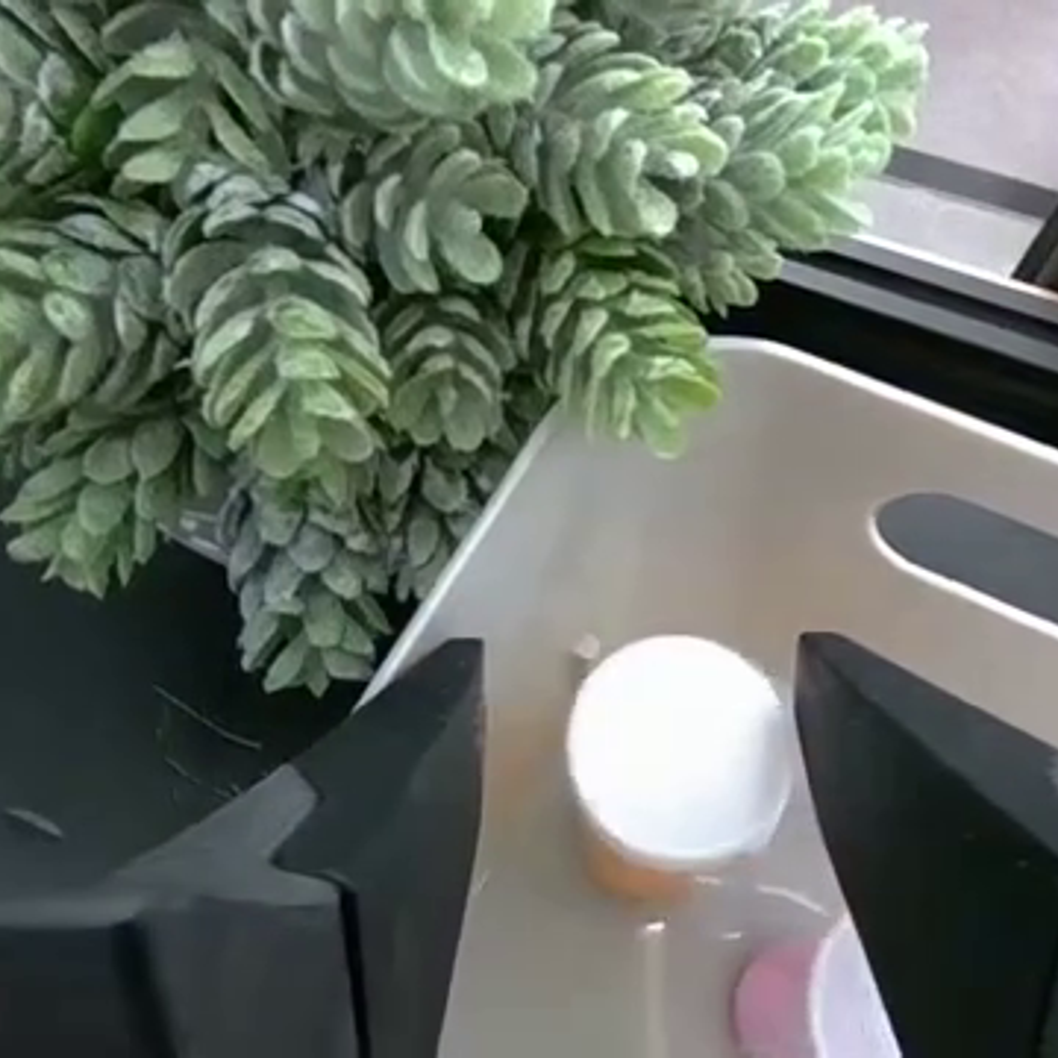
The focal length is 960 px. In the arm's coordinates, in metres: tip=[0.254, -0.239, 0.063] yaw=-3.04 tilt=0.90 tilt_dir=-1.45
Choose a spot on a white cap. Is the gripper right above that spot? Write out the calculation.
White cap: pixel (680, 753)
Spot straight below the gripper: (663, 684)
Offset right in the image ≈ 0.002 m
Offset up in the image ≈ -0.009 m
Image right, in the arm's axes = (cos(yaw), sin(yaw)) = (cos(-3.04), sin(-3.04)) = (-0.995, -0.101)
Image up, in the arm's axes = (-sin(yaw), cos(yaw)) = (0.101, -0.995)
Move = offset right × image right + offset up × image up = 0.002 × (-0.995, -0.101) + (-0.009) × (0.101, -0.995) = (-0.003, 0.009) m
Goal = tip + move = (0.254, -0.239) + (-0.003, 0.009) = (0.251, -0.230) m
Length of the move = √((-0.003)² + 0.009²) = 0.009 m
Lined up (within 0.02 m)? 0.009 < 0.02, so yes
